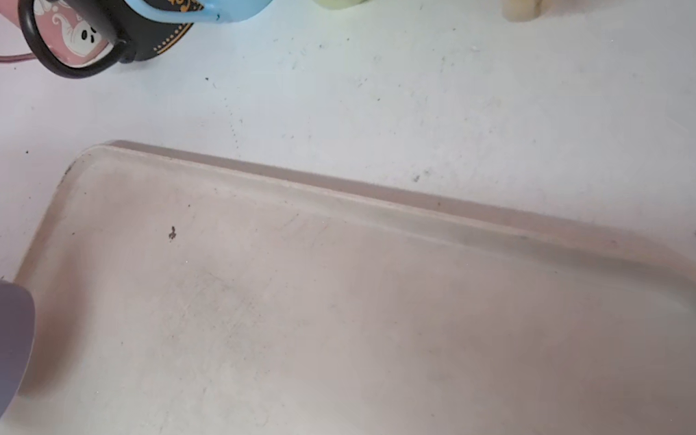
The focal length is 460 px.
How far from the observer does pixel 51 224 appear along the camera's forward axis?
0.314 meters

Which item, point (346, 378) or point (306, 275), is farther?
point (306, 275)

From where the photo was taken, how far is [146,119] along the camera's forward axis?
0.325m

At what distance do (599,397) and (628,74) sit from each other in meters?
0.119

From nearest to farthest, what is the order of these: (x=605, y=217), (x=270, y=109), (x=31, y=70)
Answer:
(x=605, y=217) < (x=270, y=109) < (x=31, y=70)

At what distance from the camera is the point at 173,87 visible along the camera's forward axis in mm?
327

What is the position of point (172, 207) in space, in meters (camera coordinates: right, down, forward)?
(-0.114, -0.006, 0.278)

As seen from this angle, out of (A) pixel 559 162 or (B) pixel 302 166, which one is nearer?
(A) pixel 559 162

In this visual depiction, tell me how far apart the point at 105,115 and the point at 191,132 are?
0.356ft

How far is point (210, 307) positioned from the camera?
24.1 centimetres

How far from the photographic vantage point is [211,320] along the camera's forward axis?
0.238 metres

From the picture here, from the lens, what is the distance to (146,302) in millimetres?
258

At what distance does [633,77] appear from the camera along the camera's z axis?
0.218 meters

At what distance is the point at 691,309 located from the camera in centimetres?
18.0

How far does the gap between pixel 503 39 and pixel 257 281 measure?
0.161 metres

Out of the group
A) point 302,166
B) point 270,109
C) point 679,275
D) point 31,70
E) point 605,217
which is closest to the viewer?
point 679,275

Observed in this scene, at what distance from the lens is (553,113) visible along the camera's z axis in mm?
223

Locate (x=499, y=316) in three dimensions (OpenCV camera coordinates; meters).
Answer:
(0.053, 0.036, 0.197)

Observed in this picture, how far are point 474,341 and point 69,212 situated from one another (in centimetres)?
29.1

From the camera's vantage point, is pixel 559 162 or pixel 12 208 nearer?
pixel 559 162

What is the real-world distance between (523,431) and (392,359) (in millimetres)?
49

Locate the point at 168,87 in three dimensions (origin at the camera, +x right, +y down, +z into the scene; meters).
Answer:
(-0.138, -0.094, 0.330)

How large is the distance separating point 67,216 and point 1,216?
0.350ft
